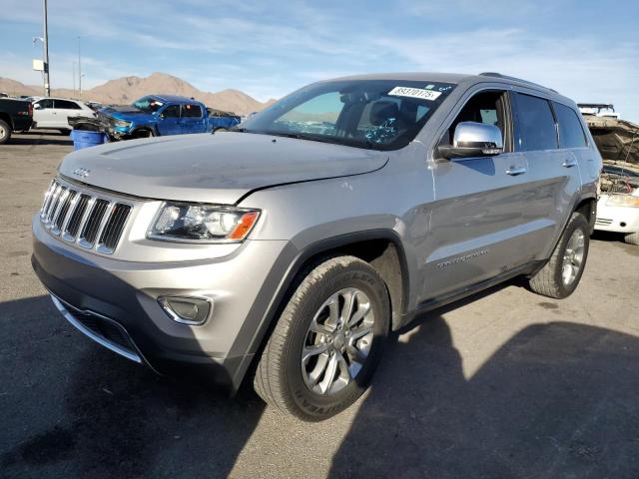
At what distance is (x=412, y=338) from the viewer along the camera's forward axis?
3.88 meters

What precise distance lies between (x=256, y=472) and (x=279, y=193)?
1234mm

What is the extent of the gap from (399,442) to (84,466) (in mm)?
1441

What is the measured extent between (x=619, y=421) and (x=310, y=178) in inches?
86.8

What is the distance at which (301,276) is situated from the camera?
8.13ft

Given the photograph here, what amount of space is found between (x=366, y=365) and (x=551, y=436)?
1.02 meters

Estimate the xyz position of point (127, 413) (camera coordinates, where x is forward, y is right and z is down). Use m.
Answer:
(2.70, -0.97, 0.88)

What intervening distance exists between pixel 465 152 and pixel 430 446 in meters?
1.61

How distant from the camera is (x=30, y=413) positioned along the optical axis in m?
2.62

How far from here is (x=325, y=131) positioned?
346 cm

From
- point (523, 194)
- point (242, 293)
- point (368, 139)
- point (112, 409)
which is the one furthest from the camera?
point (523, 194)

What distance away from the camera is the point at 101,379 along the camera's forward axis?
2.98 meters

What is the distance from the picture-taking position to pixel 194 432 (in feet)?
8.54

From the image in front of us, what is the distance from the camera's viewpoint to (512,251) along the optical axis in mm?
3877

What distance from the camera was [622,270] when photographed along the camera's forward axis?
256 inches

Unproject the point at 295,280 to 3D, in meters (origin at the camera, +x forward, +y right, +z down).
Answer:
(2.46, -0.11, 0.19)

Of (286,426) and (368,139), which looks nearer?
(286,426)

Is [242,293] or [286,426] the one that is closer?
[242,293]

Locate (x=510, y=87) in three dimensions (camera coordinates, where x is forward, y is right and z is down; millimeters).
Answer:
(3953, 1411, -1123)

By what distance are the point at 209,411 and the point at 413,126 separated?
1.98 metres

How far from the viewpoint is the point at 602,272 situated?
6336 mm

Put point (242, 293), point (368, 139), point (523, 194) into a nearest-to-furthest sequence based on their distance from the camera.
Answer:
point (242, 293)
point (368, 139)
point (523, 194)
